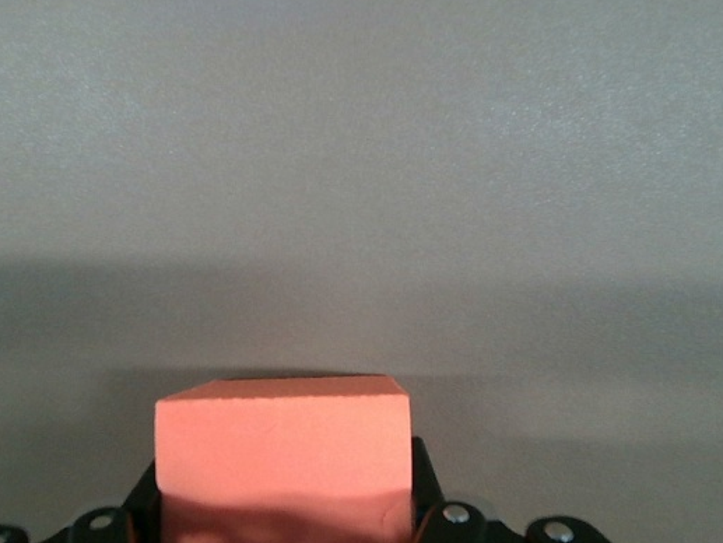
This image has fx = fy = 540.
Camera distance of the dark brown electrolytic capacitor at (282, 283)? The camera can't see the dark brown electrolytic capacitor from here.
Say how far the spot at (459, 9) is from the spot at (722, 212). 0.108 metres
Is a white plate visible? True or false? false
Camera-wise, the orange block at (283, 442) or the spot at (297, 274), which is closer? the orange block at (283, 442)
